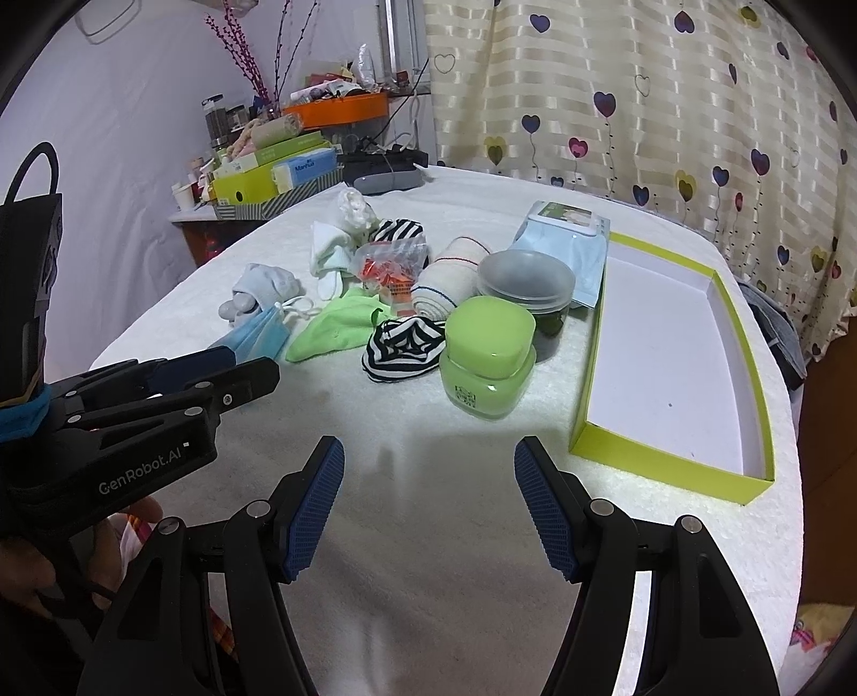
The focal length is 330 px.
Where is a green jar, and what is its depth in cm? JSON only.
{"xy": [489, 354], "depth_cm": 16.6}
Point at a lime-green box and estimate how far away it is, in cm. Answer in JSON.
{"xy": [674, 407], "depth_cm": 19.1}
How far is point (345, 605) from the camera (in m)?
0.127
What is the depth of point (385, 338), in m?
0.221
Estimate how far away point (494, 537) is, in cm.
15.1
